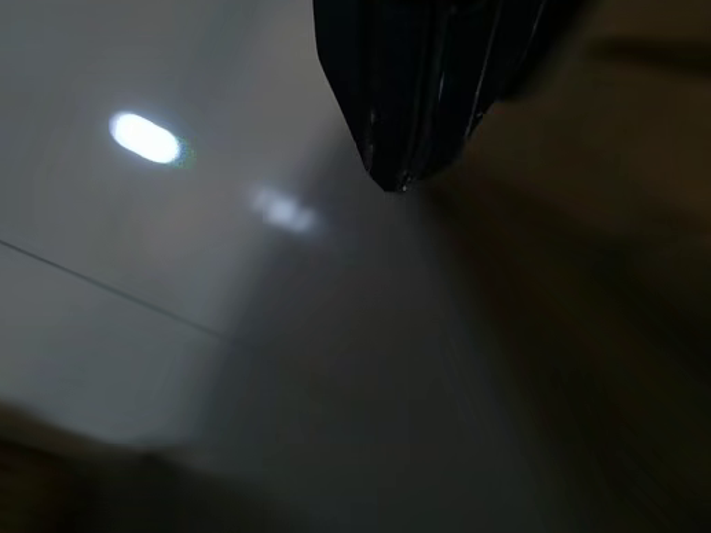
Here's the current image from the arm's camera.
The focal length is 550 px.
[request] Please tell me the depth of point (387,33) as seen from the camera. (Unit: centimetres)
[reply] 7.0 centimetres
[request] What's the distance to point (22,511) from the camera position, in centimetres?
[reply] 81.6 centimetres
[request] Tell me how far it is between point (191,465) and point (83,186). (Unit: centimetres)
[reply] 50.8 centimetres
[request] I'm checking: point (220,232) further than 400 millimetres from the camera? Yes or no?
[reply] yes
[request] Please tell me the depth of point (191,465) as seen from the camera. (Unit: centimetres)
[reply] 84.1 centimetres
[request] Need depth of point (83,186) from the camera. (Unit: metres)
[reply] 0.937 metres
